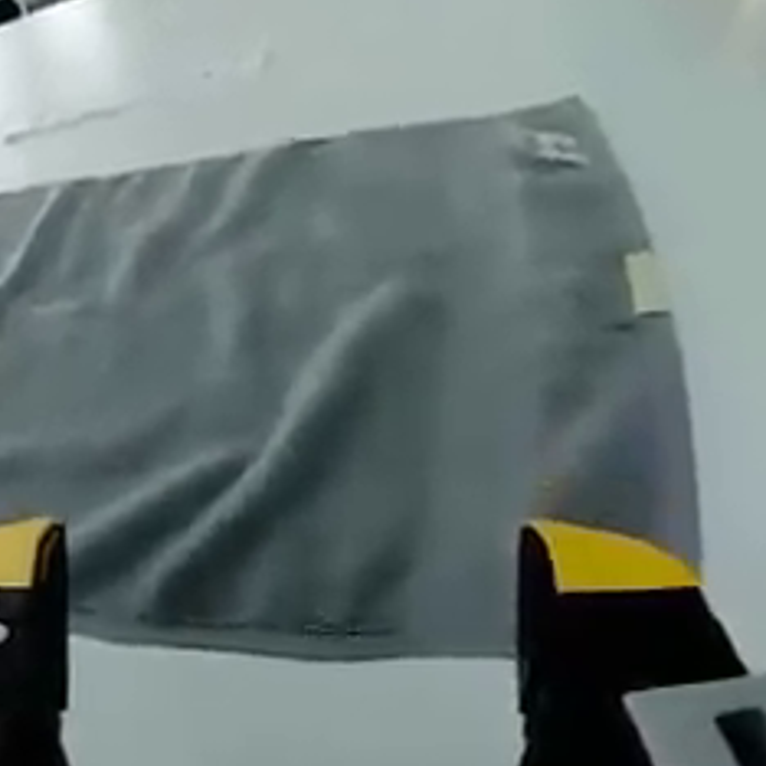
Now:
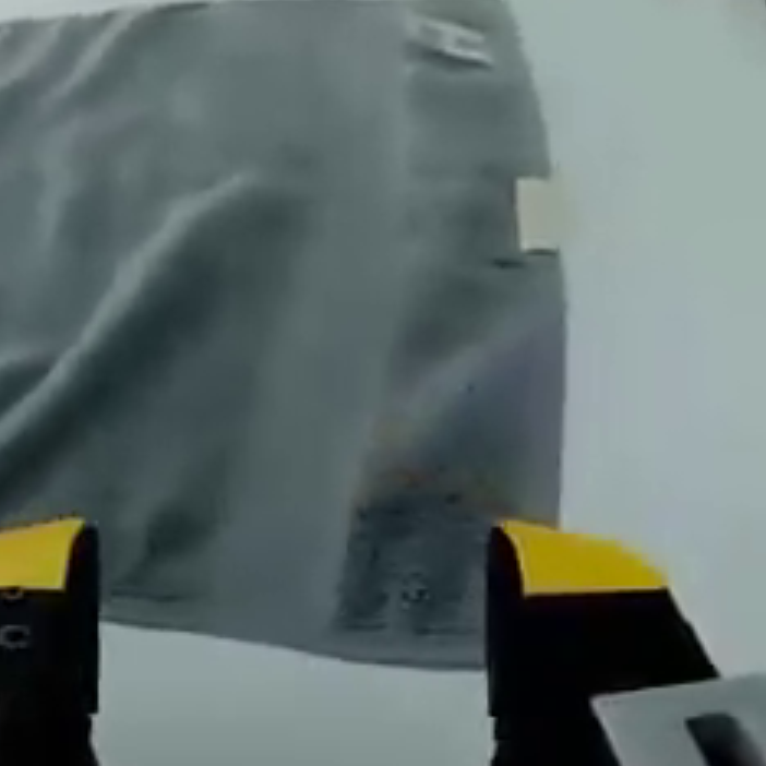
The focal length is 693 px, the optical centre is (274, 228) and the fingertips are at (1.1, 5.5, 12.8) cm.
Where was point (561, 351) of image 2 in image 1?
[683, 395]
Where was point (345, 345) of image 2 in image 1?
[495, 413]
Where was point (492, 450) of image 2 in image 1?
[632, 485]
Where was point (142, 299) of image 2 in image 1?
[327, 393]
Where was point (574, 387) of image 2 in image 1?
[698, 425]
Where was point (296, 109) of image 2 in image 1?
[428, 221]
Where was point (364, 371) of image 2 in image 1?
[516, 433]
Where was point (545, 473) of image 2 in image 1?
[681, 502]
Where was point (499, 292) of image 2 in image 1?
[622, 353]
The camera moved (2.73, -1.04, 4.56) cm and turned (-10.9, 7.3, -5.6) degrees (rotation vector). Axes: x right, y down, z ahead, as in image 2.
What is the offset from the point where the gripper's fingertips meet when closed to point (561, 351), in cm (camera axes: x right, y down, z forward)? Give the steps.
Same point in image 1: (683, 395)
Lens distortion: too large to triangulate
Depth ≈ 21.4 cm
Right of the camera ≈ 9.5 cm
Down from the camera ≈ 4.1 cm
Offset = (right, down, depth) - fingertips = (9.5, 4.1, 21.4) - (1.1, 5.5, 12.8) = (8.4, -1.4, 8.6) cm
Would closing now pinch that exact spot? no
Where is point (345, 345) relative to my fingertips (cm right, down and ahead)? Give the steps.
Same point in image 1: (495, 413)
Lens distortion: too large to triangulate
Depth ≈ 22.9 cm
Right of the camera = (x - centre x) · depth / focal length = (345 - 274) · 22.9 / 693 = 2.3 cm
Down from the camera = (y - centre y) · depth / focal length = (345 - 228) · 22.9 / 693 = 3.9 cm
Offset = (right, down, depth) - fingertips = (2.3, 3.9, 22.9) - (1.1, 5.5, 12.8) = (1.2, -1.6, 10.1) cm
Would closing now pinch that exact spot? no
